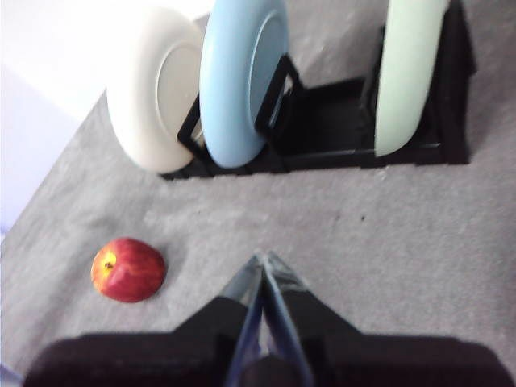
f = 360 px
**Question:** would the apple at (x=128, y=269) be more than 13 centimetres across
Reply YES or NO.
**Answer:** NO.

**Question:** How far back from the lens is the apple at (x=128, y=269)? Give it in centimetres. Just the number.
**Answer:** 38.9

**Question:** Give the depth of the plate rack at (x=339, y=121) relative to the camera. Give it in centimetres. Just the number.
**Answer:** 40.7

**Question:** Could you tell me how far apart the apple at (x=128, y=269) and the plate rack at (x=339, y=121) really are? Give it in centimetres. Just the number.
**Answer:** 28.1

